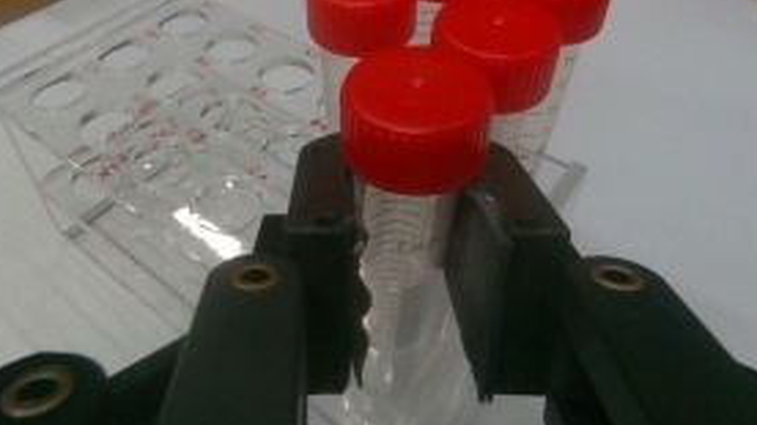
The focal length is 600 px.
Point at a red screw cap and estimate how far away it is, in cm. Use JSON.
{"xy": [418, 97], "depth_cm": 6.7}
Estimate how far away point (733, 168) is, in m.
0.247
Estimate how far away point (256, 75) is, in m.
0.182
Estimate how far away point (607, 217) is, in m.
0.229
